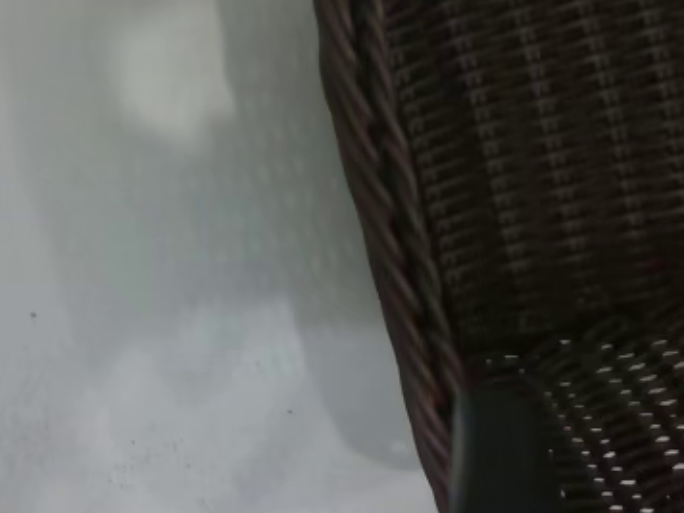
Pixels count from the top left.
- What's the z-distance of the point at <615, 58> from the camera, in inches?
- Estimated at 14.9 inches.
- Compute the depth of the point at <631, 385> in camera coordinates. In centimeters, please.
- Roughly 36.4 centimeters from the viewpoint.
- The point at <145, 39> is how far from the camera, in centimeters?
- The camera is 35.9 centimeters from the point at <145, 39>.
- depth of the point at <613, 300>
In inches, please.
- Around 15.3 inches.
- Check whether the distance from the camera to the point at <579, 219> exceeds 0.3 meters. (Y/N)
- Y
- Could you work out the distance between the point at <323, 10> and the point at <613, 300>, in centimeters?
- Roughly 16.4 centimeters in a straight line.
